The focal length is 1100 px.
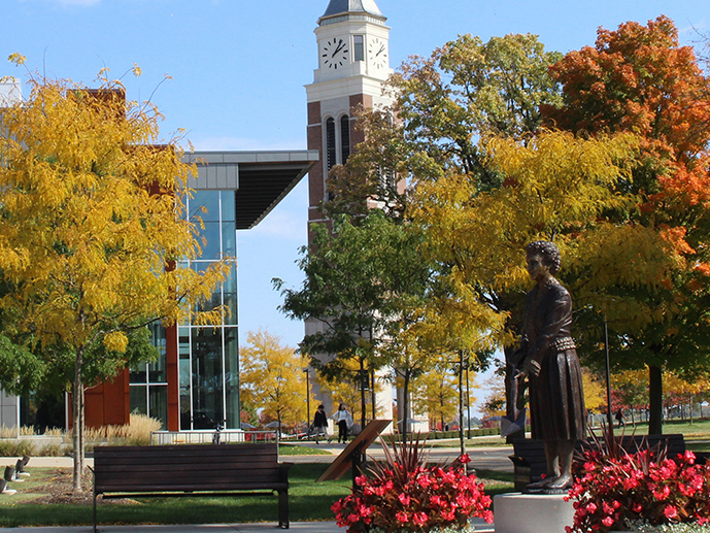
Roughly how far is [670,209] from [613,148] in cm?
401

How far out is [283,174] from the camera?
4732cm

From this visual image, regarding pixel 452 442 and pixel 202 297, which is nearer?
pixel 202 297

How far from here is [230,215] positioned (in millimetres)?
43354

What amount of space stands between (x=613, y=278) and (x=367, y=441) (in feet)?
42.7

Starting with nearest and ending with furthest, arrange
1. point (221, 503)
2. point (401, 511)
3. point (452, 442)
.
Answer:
point (401, 511), point (221, 503), point (452, 442)

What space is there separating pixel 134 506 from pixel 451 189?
36.1 ft

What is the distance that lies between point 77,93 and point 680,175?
14.0m

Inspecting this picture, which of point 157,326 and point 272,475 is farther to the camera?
point 157,326

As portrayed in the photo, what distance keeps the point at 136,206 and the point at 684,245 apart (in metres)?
12.8

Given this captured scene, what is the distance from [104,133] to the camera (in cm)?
1650

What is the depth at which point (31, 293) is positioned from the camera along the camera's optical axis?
16.2 meters

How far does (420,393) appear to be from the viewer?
60.4 m

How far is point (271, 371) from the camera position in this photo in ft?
222

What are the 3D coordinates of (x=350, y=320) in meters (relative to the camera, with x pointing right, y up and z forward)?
(-0.13, -1.48, 30.62)

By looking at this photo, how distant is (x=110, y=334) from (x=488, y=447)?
77.5 ft

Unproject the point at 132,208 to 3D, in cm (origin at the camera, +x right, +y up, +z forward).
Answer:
(-336, 87, 1647)

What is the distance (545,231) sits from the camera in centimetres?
2232

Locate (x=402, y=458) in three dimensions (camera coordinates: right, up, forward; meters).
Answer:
(0.35, -1.46, 8.48)

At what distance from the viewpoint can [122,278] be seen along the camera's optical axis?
15.9m

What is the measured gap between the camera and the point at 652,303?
2502 cm

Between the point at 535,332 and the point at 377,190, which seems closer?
the point at 535,332

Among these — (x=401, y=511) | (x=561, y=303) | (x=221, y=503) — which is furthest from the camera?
(x=221, y=503)
